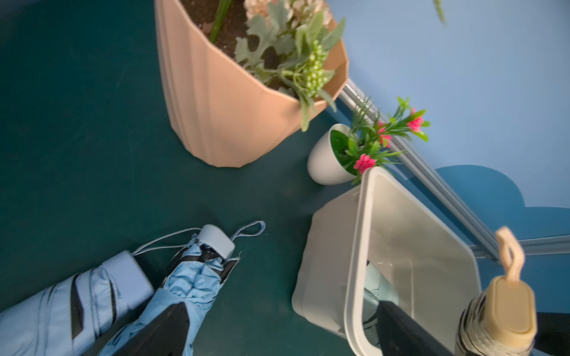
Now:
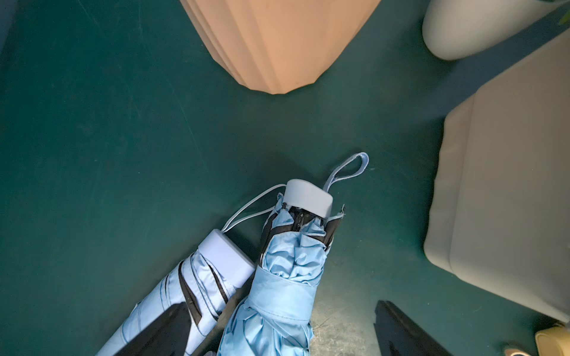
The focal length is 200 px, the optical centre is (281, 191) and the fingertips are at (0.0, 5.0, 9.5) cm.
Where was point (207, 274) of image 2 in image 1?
[104, 288]
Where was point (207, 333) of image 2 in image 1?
[80, 352]
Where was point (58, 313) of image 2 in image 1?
out of view
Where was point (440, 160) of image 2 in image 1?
[307, 239]
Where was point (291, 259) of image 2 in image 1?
[191, 283]
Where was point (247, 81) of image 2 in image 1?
[192, 149]
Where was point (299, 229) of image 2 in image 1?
[204, 261]
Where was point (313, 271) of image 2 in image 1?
[207, 295]
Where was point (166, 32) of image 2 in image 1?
[139, 95]
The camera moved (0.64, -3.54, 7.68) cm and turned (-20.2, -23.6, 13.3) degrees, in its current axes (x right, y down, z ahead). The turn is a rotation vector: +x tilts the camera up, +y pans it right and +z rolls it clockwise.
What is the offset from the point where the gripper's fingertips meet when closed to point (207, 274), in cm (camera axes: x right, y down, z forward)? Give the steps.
Same point in image 1: (104, 288)
Lens distortion: small
Corrected for the turn = (104, 288) rotated by (20.2, 23.6, -13.3) degrees = (237, 219)
Parallax in y = 219 - 274 = -55 px
Pixels from centre = 219 - 191 = 28 px
Depth = (focal length * move down - pixels from centre * move ahead) / parallax = (200 * (-3.54) - 28 * 7.68) / (-55) = (-708 - 215.04) / (-55) = -923.04 / (-55) = 16.8 cm
Right of the camera ≈ -6.2 cm
Down from the camera ≈ 6.5 cm
From the fingertips = (right, down, depth) - fingertips = (-6.2, 6.5, 16.8) - (0.0, 5.0, 9.5) = (-6.2, 1.5, 7.3) cm
Would the fingertips close on that exact spot? no
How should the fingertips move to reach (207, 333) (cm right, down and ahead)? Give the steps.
Same point in image 1: (80, 352)
Lens distortion: small
Corrected for the turn = (80, 352) rotated by (20.2, 23.6, -13.3) degrees = (240, 258)
Parallax in y = 258 - 333 = -75 px
Pixels from centre = 258 - 191 = 67 px
Depth = (focal length * move down - pixels from centre * move ahead) / parallax = (200 * (-3.54) - 67 * 7.68) / (-75) = (-708 - 514.56) / (-75) = -1222.56 / (-75) = 16.3 cm
Right of the camera ≈ -6.1 cm
Down from the camera ≈ 10.8 cm
From the fingertips = (right, down, depth) - fingertips = (-6.1, 10.8, 16.3) - (0.0, 5.0, 9.5) = (-6.1, 5.8, 6.8) cm
Would the fingertips close on that exact spot? no
